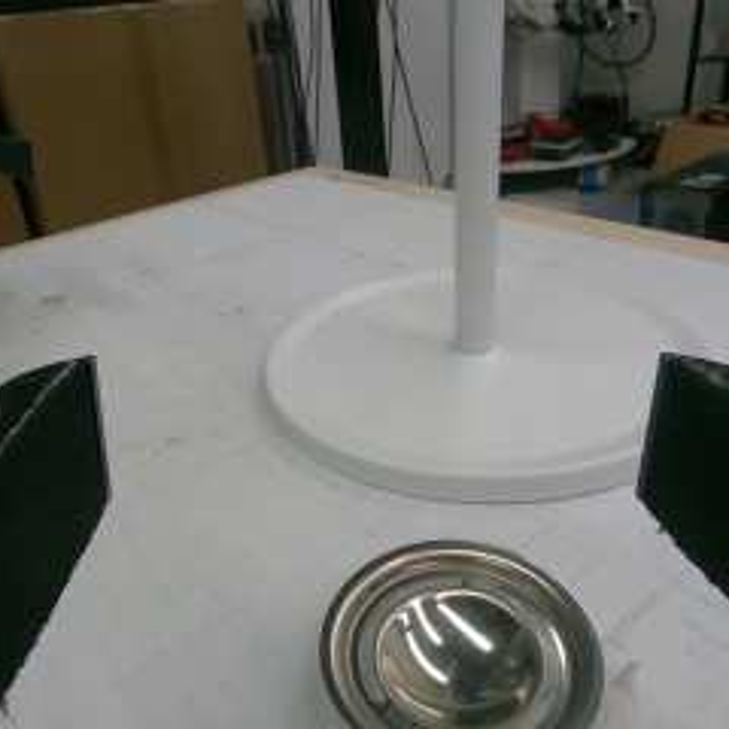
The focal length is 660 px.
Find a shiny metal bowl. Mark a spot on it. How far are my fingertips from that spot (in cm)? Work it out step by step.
Where the fingertips would meet: at (355, 402), depth ≈ 11.2 cm
Shiny metal bowl: at (457, 633), depth ≈ 17.7 cm
Ahead = object depth − fingertip depth = 17.7 − 11.2 = 6.5 cm
Right of the fingertips ≈ 3.2 cm
Down from the fingertips ≈ 6.6 cm
Total distance = √(ahead² + right² + down²) = √(6.5² + 3.2² + 6.6²) = 9.8 cm
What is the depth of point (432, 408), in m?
0.276
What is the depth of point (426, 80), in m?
1.969
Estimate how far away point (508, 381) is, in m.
0.288
